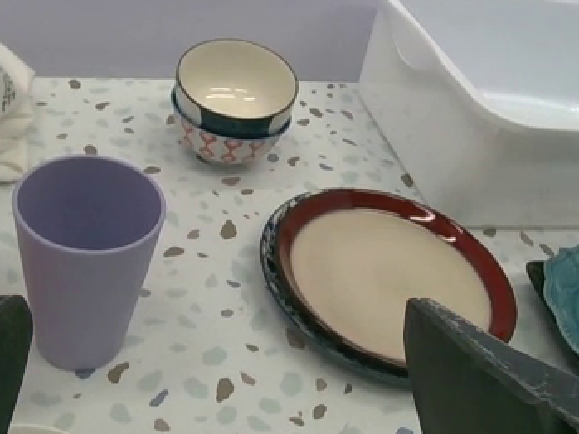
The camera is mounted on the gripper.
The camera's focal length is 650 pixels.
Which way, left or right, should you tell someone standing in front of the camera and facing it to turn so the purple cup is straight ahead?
right
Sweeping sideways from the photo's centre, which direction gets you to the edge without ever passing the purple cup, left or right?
right
